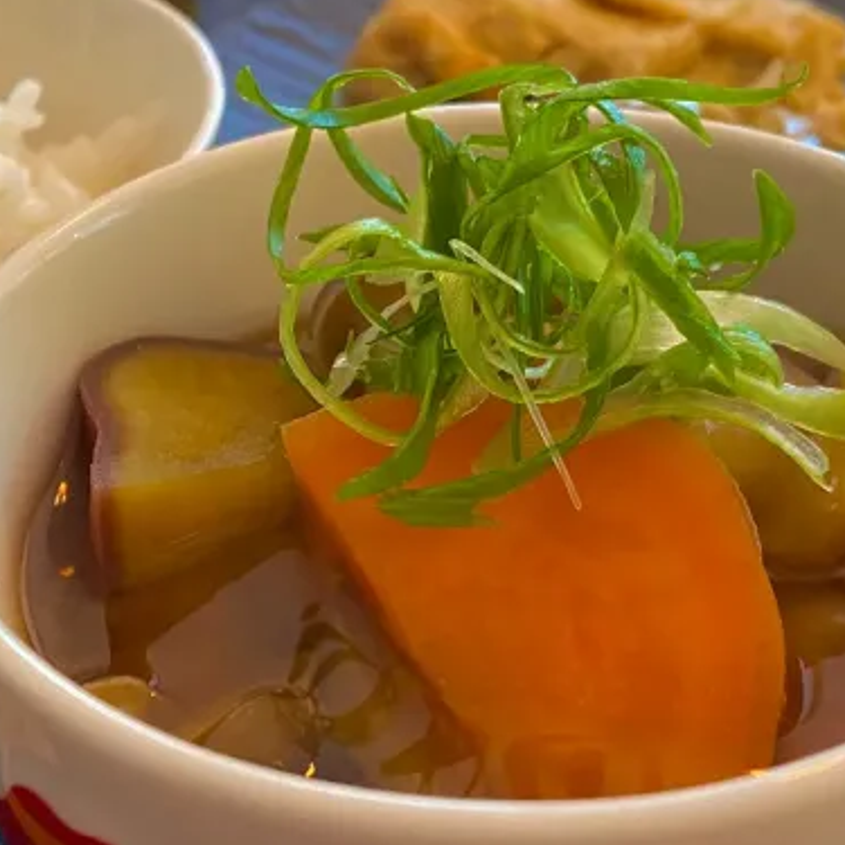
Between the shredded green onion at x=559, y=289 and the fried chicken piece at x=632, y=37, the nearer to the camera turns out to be the shredded green onion.
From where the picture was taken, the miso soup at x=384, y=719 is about 23.7 centimetres away.
